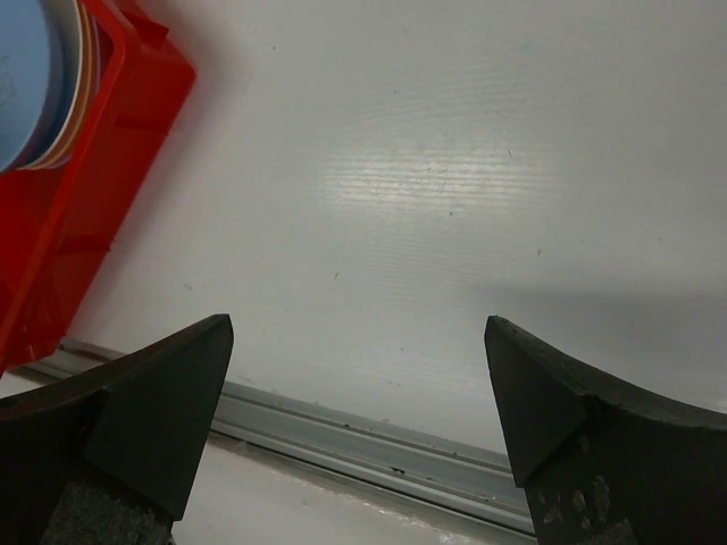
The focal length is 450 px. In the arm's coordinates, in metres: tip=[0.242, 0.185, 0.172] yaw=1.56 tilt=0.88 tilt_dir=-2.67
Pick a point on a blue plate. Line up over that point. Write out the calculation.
Blue plate: pixel (31, 56)
Spot straight below the gripper: (485, 274)
Offset right in the picture ≈ -0.348 m
Offset up in the picture ≈ 0.165 m
Picture right, in the arm's axes = (cos(yaw), sin(yaw)) = (cos(1.56), sin(1.56)) = (0.011, 1.000)
Picture up, in the arm's axes = (-sin(yaw), cos(yaw)) = (-1.000, 0.011)
Move = offset right * picture right + offset up * picture up = -0.348 * (0.011, 1.000) + 0.165 * (-1.000, 0.011) = (-0.169, -0.346) m
Target = tip + move = (0.242, 0.185) + (-0.169, -0.346) = (0.073, -0.161) m
Distance to move = sqrt((-0.169)^2 + (-0.346)^2) = 0.385 m
Lined up before the move (within 0.02 m)? 0.385 >= 0.02, so no
